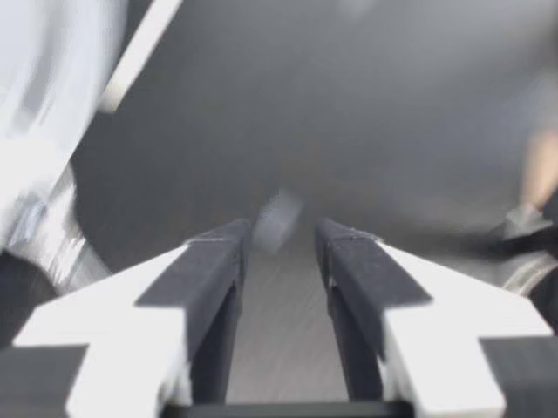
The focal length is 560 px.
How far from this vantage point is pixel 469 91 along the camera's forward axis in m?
0.409

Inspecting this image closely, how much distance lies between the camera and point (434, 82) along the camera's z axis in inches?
15.27

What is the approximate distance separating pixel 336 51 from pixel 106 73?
145mm

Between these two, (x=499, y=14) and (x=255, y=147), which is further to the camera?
(x=499, y=14)

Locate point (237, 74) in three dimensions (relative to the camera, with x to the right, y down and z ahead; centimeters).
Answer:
(-3.1, -7.1, 29.7)

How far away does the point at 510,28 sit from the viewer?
452 millimetres

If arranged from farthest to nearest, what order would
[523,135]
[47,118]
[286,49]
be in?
1. [523,135]
2. [286,49]
3. [47,118]

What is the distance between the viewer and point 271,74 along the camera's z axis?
12.20 inches

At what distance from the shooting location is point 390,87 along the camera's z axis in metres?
0.362

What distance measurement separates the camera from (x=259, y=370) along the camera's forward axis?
27.4 centimetres

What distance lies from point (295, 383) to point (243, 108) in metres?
0.146

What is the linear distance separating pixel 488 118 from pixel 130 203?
282 millimetres

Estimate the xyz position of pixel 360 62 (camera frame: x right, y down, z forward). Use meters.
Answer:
(0.040, -0.091, 0.351)

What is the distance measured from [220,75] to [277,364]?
15.2 centimetres

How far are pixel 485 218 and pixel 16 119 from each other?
0.991ft

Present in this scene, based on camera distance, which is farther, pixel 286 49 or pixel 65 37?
pixel 286 49

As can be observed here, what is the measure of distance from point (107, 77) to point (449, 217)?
23.3cm

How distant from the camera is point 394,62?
369 millimetres

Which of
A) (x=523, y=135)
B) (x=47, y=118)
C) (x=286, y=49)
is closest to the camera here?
(x=47, y=118)

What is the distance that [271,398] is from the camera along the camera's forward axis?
274 mm

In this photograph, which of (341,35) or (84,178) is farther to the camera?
(341,35)

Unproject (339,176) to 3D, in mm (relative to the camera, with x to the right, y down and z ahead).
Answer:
(25, -18, 325)

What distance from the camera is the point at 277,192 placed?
0.981ft
